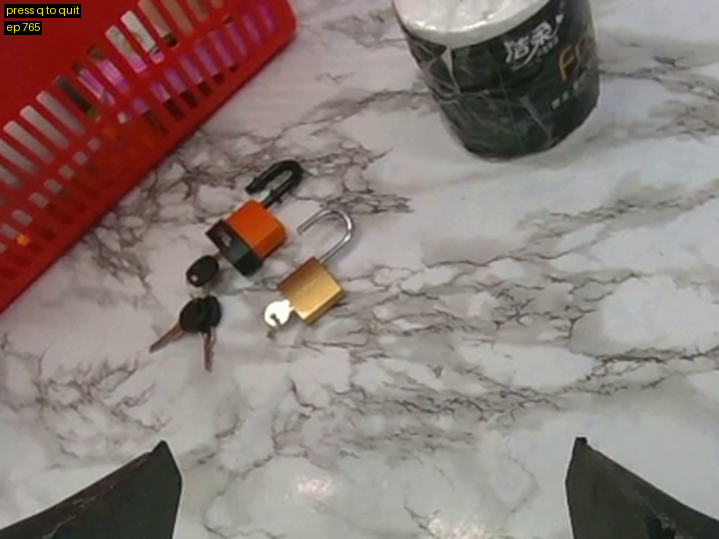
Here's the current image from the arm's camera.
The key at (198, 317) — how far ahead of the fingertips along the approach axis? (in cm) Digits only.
25.8
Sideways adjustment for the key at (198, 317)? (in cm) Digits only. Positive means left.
12.4
